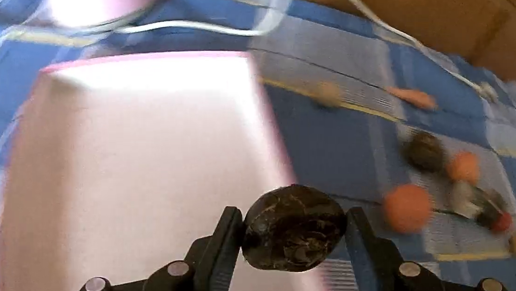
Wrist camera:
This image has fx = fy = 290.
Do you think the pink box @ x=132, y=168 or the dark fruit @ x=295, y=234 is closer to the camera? dark fruit
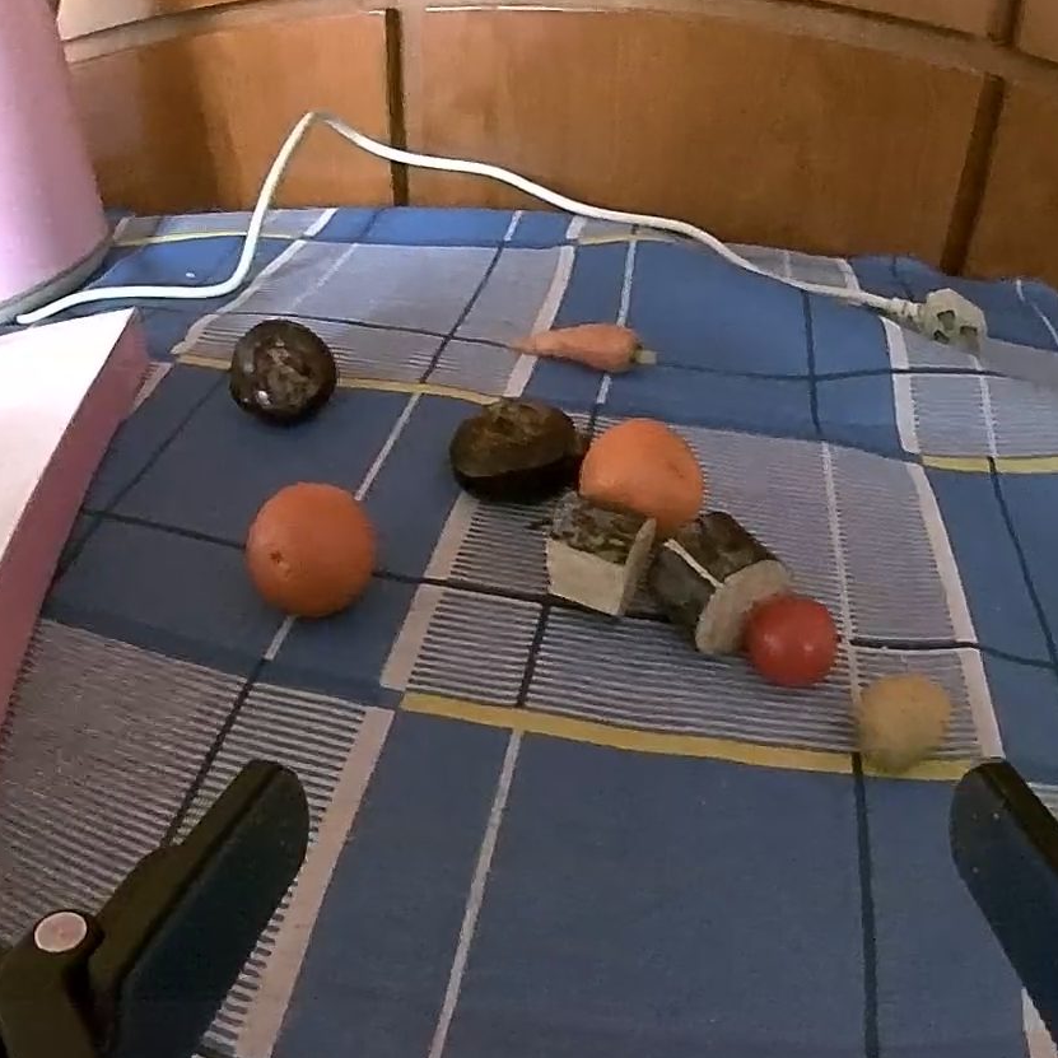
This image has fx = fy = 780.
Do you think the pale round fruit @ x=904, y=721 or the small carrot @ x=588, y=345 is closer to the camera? pale round fruit
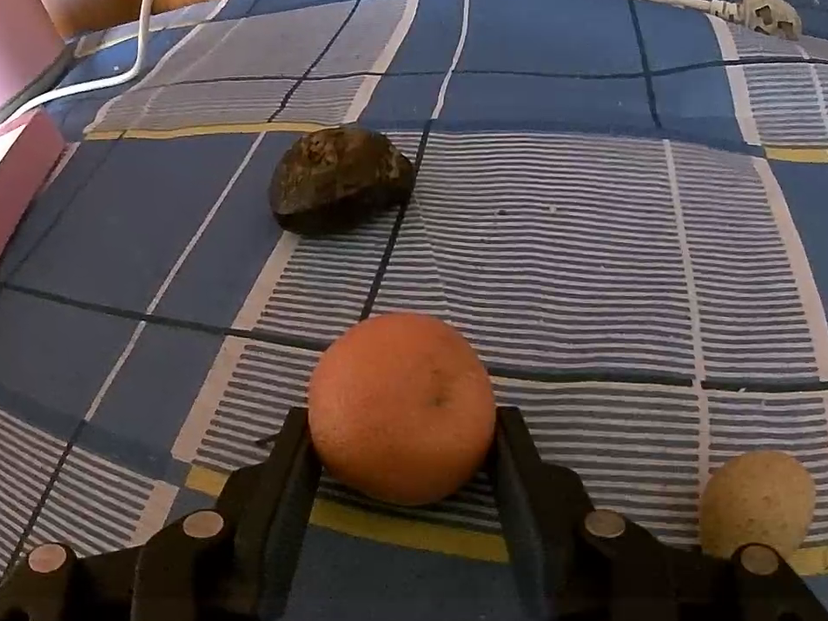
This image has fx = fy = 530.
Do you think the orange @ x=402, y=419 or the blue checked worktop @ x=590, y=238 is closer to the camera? orange
